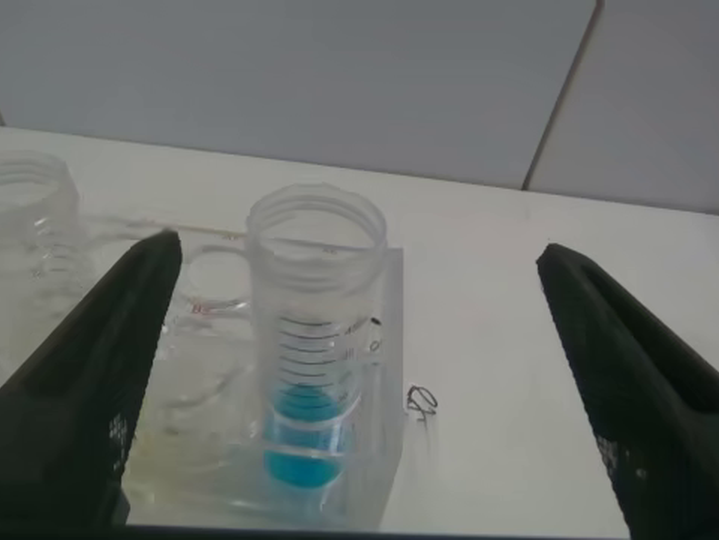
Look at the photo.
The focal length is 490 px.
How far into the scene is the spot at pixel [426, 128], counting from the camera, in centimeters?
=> 33.8
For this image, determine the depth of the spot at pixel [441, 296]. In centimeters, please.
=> 27.2
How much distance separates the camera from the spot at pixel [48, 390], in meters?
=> 0.071
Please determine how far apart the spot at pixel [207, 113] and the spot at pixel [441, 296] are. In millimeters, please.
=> 208
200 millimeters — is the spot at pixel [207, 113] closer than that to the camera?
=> no
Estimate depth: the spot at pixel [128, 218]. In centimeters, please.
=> 28.9
